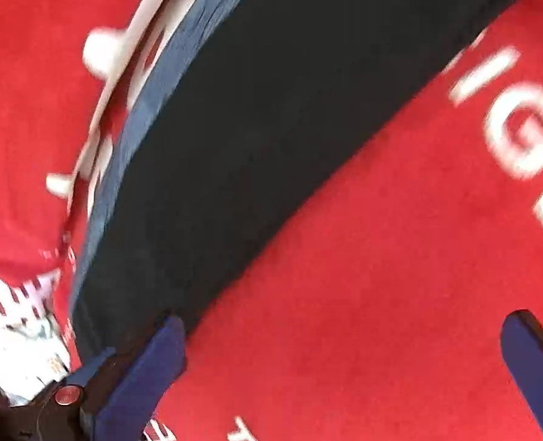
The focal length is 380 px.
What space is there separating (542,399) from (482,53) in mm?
124

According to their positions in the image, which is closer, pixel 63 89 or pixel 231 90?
pixel 231 90

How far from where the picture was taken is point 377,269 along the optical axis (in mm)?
150

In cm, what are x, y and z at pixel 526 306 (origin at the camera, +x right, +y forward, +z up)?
(9.0, 11.0, -3.3)

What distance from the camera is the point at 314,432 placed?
0.190 metres

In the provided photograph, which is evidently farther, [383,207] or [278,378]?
[278,378]

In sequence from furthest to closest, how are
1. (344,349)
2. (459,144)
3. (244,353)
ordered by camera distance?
(244,353) → (344,349) → (459,144)

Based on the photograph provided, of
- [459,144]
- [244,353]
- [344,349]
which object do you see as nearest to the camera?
[459,144]

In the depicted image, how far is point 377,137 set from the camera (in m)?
0.147

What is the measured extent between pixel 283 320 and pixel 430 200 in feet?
0.322

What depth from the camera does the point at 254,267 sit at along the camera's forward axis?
0.199m

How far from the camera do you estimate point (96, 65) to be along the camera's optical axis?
0.872ft

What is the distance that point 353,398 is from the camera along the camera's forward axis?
165 mm

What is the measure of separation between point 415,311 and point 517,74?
0.333 ft

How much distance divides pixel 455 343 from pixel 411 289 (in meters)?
0.029

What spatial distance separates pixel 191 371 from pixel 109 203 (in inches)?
6.22

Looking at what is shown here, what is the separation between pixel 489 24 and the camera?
0.115 meters

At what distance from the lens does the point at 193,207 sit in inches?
8.93

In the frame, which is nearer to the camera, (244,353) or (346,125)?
(346,125)

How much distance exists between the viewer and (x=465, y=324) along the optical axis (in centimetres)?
12.6

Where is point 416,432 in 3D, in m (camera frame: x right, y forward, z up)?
(0.062, 0.145, -0.101)

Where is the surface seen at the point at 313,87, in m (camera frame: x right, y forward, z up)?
(0.018, 0.162, 0.060)

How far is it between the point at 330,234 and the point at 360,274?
0.022 metres
